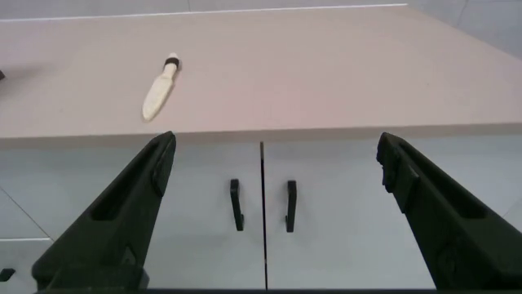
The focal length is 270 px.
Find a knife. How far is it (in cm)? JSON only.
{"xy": [161, 86], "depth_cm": 40.8}
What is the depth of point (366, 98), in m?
0.38
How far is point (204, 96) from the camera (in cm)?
40.0
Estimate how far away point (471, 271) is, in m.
0.07
